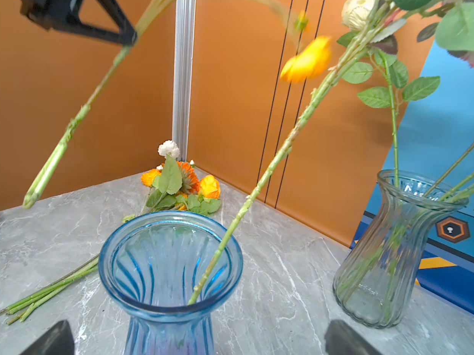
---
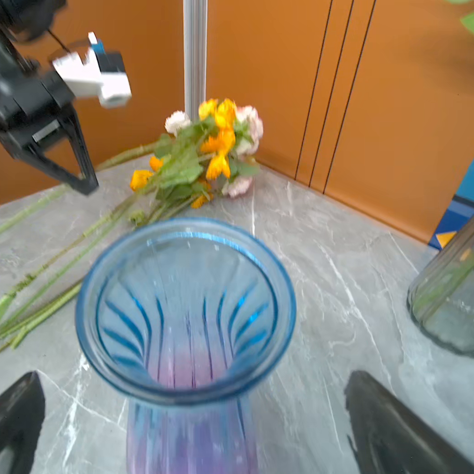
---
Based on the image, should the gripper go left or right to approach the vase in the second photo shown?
left

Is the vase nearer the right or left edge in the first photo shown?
right

